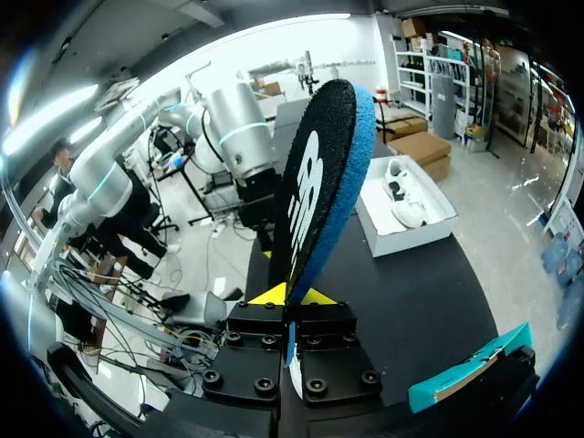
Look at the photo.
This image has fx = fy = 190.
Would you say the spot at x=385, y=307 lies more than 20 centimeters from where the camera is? Yes
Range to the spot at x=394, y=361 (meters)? ~0.304 meters
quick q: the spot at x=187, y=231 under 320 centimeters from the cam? Yes
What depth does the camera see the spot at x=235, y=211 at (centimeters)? ~208.5 centimeters
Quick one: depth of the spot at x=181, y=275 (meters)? ~1.620 meters
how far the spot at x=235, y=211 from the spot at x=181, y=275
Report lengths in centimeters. ~92.1 centimeters
